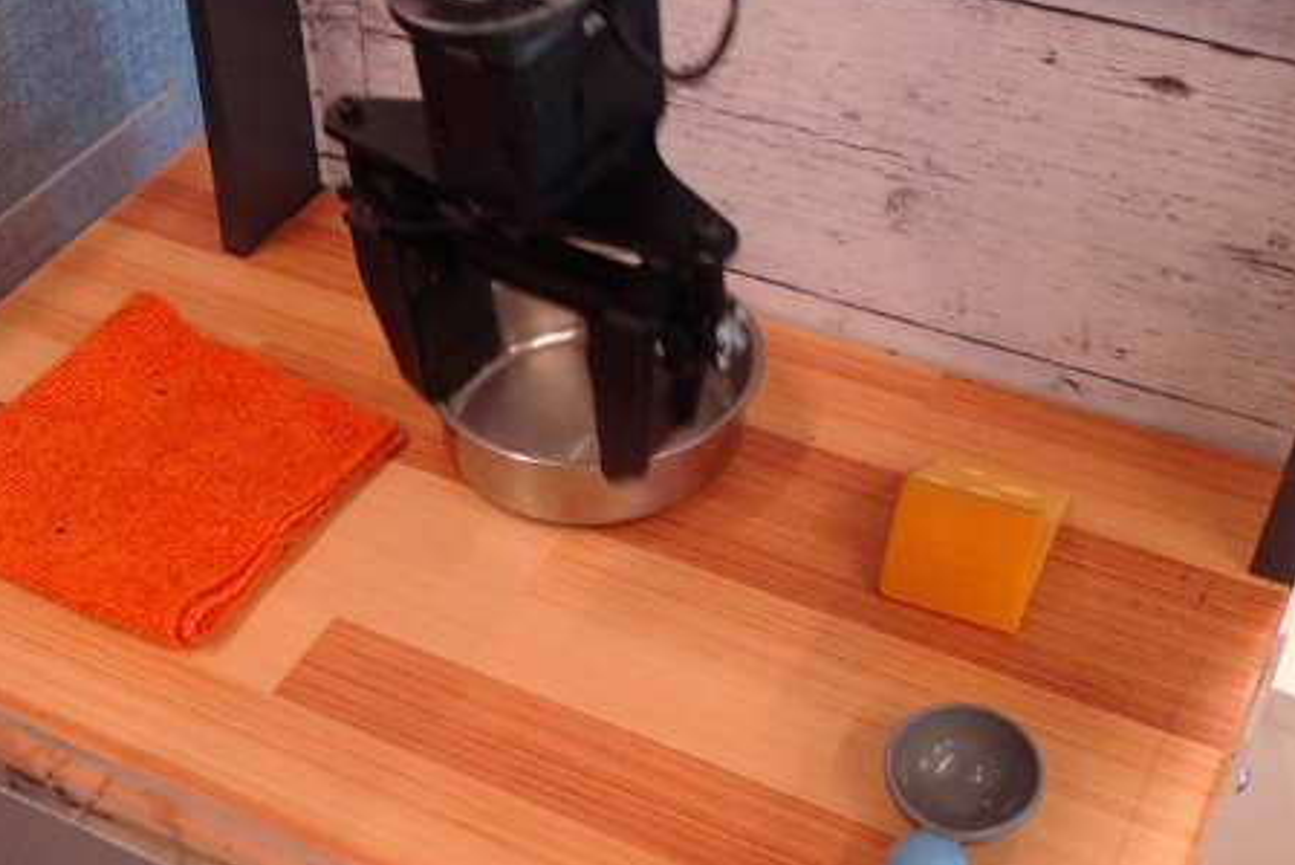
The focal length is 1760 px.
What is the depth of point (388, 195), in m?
0.384
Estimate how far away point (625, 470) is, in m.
0.384
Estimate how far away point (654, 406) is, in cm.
36.5
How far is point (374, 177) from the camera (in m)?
0.383
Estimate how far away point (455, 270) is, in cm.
40.4
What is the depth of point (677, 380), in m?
0.387
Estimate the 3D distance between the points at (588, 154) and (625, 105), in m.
0.014
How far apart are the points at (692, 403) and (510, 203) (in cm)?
6.7
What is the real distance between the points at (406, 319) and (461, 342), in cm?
2.0
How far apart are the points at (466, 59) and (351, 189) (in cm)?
7.1
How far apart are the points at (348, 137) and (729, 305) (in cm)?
9.2
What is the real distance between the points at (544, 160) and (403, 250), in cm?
5.2
